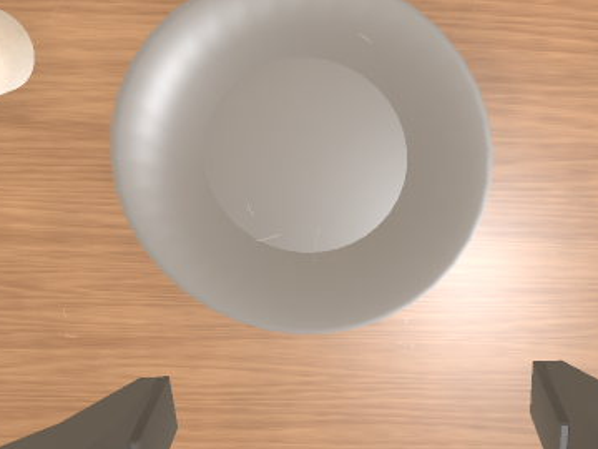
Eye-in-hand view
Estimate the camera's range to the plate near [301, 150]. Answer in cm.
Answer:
Maybe 26.4 cm.
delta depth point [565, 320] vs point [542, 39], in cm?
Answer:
Looks like 4.5 cm.
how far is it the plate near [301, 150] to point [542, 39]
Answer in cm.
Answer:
Looks like 10.4 cm.
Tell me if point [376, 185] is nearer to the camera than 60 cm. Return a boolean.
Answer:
true
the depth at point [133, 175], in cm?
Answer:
The camera is 26.4 cm from point [133, 175].
